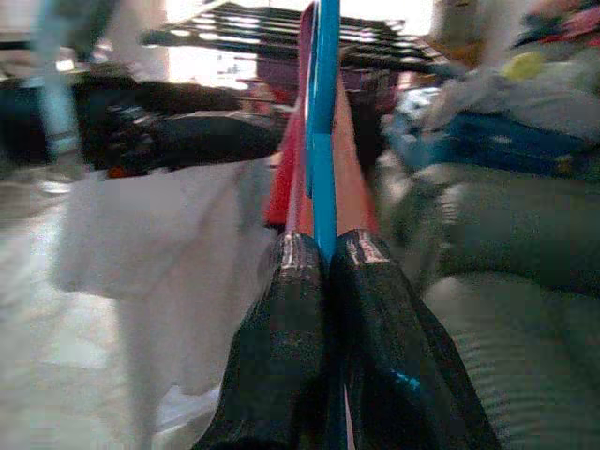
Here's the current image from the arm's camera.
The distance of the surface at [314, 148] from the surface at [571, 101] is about 117.9 centimeters.
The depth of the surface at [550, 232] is 81.9 centimeters.
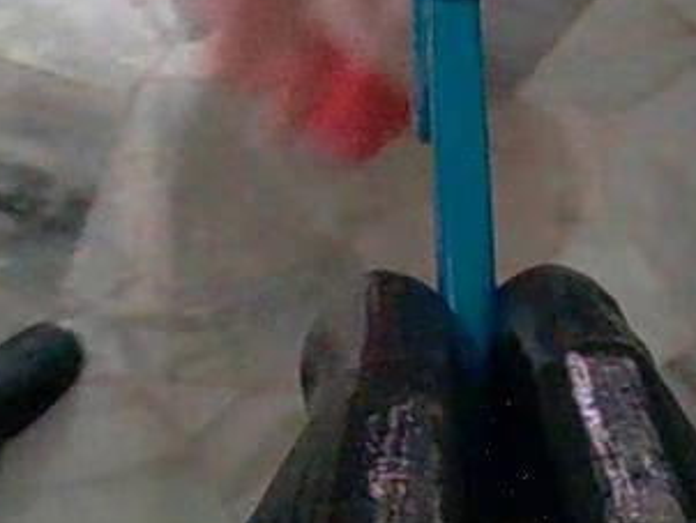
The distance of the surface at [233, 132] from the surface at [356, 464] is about 84.6 centimeters.
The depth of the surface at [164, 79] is 91.4 centimeters.
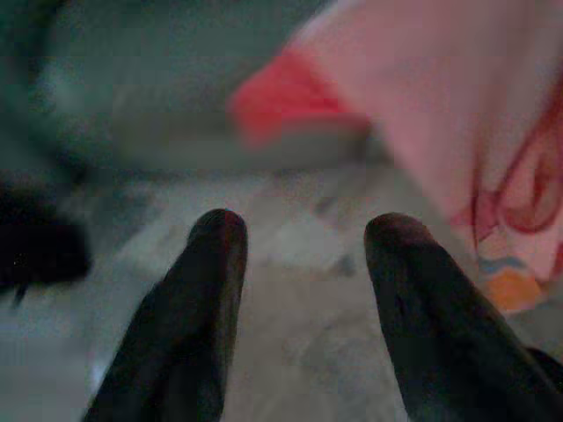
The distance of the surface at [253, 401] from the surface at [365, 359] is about 22.5 centimeters.
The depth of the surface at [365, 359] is 65.6 centimeters.
